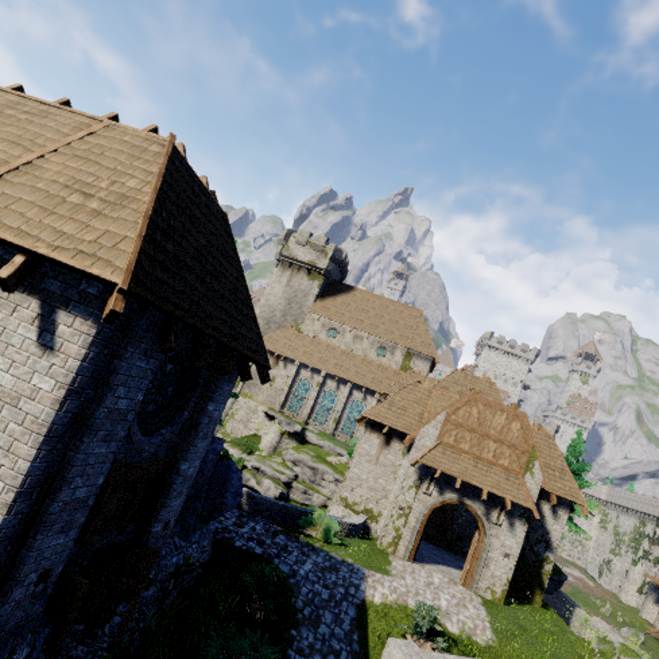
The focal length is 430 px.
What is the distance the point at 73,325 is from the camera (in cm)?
622

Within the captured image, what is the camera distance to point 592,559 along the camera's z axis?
77.6 metres

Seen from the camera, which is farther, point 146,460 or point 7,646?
point 146,460

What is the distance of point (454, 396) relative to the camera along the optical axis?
84.8 ft

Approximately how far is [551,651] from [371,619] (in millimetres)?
8557

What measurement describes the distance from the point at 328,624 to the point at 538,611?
14348mm

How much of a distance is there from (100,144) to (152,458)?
632cm

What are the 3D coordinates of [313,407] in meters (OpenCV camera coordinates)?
(-1.66, 8.19, 44.42)

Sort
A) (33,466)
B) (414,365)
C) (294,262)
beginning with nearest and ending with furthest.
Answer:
(33,466) < (414,365) < (294,262)

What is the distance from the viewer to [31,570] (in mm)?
6251

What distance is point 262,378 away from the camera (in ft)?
40.2

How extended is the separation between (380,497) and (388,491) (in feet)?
2.00

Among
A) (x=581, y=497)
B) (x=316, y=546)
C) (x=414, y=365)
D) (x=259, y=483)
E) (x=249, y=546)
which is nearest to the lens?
(x=249, y=546)

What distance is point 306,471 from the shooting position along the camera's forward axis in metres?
30.0

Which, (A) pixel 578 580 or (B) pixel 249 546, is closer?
(B) pixel 249 546

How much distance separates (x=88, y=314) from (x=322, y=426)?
128 feet

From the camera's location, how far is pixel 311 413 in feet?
145

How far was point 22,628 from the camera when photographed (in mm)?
6490

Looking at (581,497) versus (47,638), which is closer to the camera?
(47,638)

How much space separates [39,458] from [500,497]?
20773 millimetres

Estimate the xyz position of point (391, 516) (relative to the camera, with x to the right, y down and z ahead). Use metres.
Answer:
(3.16, 9.57, 21.57)

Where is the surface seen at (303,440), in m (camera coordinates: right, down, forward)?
(-2.33, 10.21, 39.18)

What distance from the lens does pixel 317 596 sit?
47.5 feet
